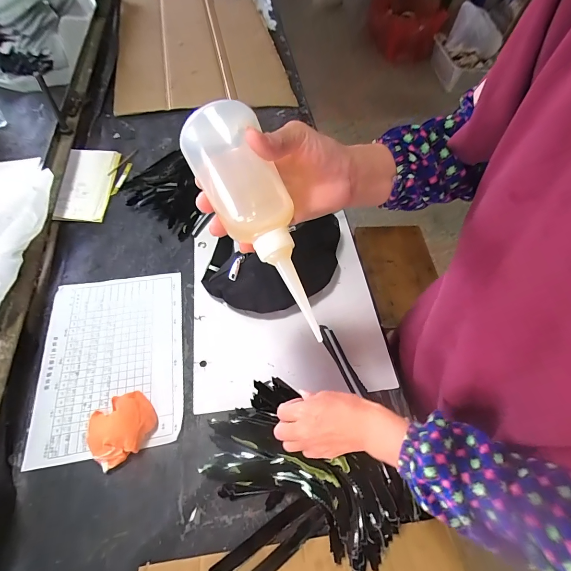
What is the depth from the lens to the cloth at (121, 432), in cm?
43.5
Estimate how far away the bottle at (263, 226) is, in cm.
24.6
